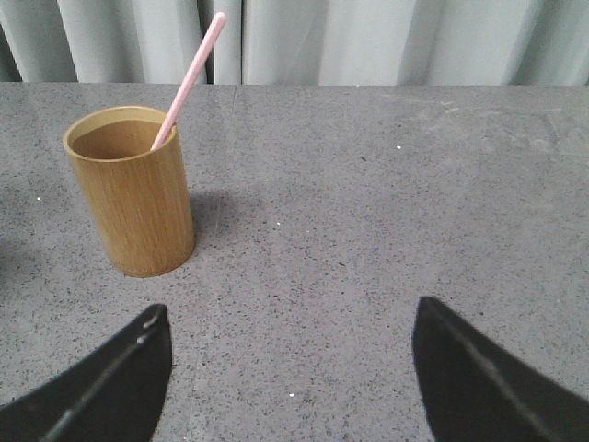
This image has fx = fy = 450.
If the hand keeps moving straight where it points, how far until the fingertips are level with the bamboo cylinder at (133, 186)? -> The bamboo cylinder at (133, 186): 22.1cm.
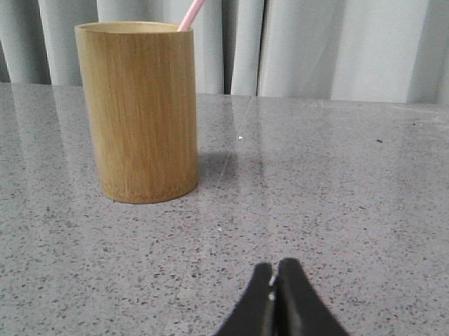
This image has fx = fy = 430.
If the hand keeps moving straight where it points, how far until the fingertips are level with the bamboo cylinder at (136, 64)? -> The bamboo cylinder at (136, 64): 19.9cm.
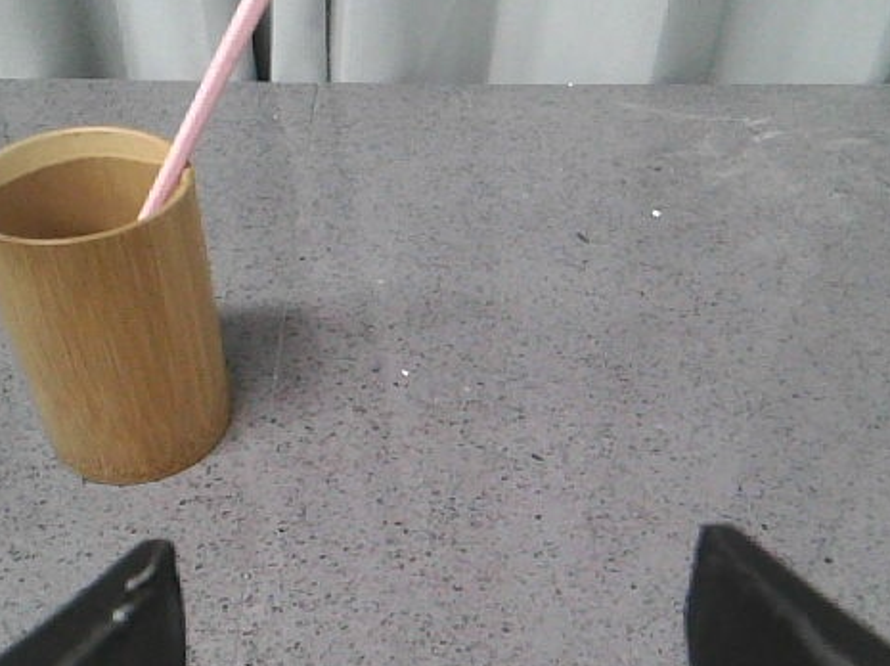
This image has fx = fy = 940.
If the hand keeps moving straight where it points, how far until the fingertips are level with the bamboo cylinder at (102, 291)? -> The bamboo cylinder at (102, 291): 21.8cm.
